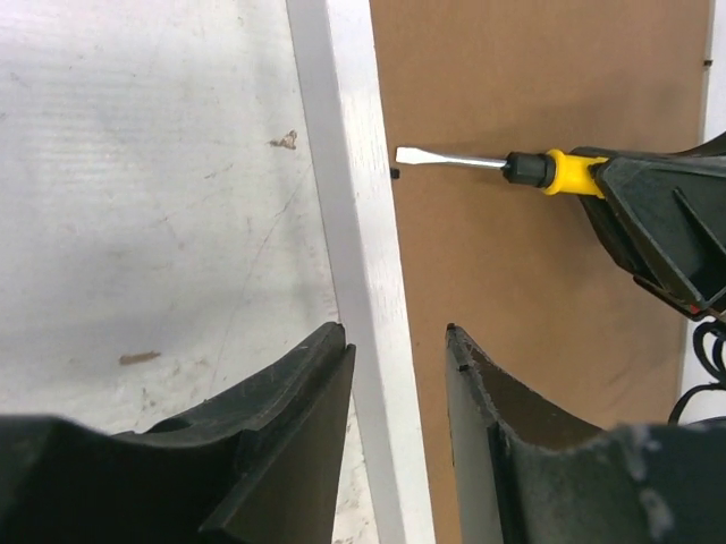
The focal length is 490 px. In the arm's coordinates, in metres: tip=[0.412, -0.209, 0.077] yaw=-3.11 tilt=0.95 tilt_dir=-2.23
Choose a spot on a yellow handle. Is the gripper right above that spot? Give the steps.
Yellow handle: at (572, 176)
Where the gripper would land: (291, 294)
Error right in the picture ≈ 0.102 m
Error up in the picture ≈ 0.047 m
Picture right, in the arm's axes = (cos(yaw), sin(yaw)) = (cos(-3.11), sin(-3.11)) = (-1.000, -0.032)
Picture up, in the arm's axes = (-sin(yaw), cos(yaw)) = (0.032, -1.000)
Move = error right · picture right + error up · picture up = 0.102 · (-1.000, -0.032) + 0.047 · (0.032, -1.000) = (-0.100, -0.050) m
Goal = tip + move = (0.412, -0.209) + (-0.100, -0.050) = (0.312, -0.259) m
Distance to move = √((-0.100)² + (-0.050)²) = 0.112 m
Lined up (within 0.02 m)? 0.112 ≥ 0.02, so no
